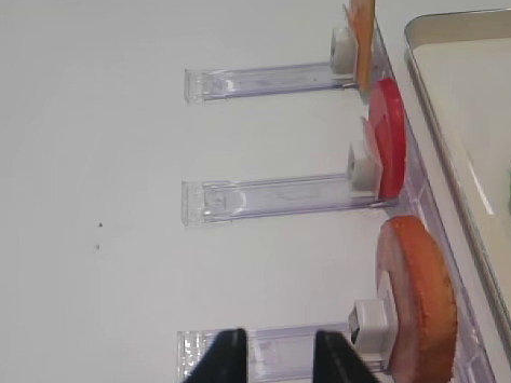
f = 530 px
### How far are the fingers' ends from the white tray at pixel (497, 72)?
around 41.7 cm

